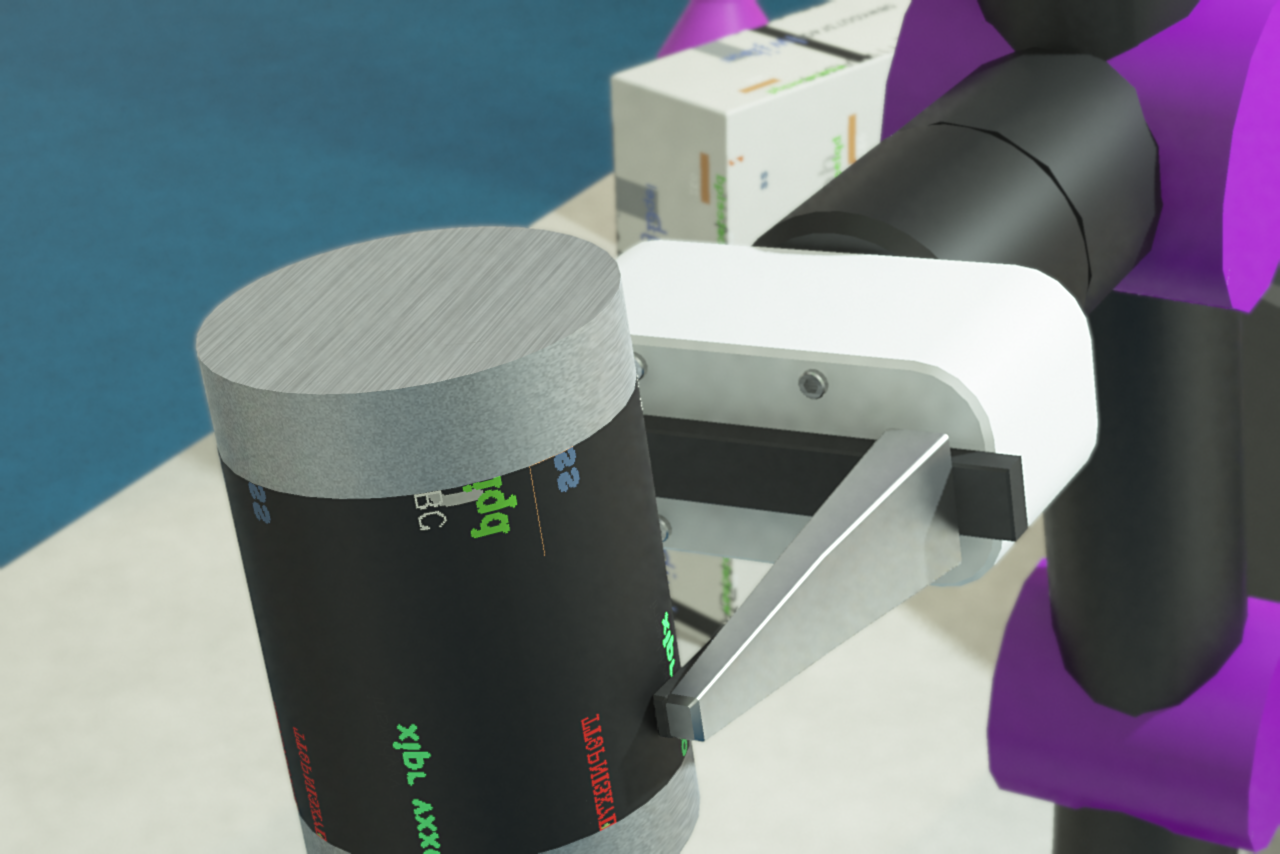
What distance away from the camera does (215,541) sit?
3.756 ft

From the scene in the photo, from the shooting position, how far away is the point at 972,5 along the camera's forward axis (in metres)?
0.584

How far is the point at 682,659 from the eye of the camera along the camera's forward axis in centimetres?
105.3

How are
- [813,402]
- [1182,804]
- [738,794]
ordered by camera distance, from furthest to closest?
[738,794], [1182,804], [813,402]

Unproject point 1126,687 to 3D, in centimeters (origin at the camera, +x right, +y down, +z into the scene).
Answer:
(12.8, 6.8, 74.7)

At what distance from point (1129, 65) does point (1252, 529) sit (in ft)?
1.355

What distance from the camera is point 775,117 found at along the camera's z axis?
3.199 feet

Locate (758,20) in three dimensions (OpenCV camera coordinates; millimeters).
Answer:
(55, -190, 1326)

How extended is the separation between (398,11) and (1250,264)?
3.511 meters

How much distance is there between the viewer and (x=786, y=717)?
3.330 feet

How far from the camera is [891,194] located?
504 mm

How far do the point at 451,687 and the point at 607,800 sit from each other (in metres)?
0.030

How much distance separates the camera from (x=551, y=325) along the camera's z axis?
0.376 metres

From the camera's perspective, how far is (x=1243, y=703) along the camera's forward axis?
74.3 cm

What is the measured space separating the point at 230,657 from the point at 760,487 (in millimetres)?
625

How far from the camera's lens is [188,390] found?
2915 mm

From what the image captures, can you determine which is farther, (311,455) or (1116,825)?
(1116,825)

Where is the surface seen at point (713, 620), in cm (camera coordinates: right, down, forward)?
(2.7, 7.2, 105.3)

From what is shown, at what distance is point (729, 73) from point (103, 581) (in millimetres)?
329

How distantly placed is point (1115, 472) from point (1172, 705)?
0.278ft

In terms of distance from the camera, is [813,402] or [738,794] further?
[738,794]

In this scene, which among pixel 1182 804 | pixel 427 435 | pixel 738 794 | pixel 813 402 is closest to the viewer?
pixel 427 435

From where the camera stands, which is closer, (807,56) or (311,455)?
(311,455)
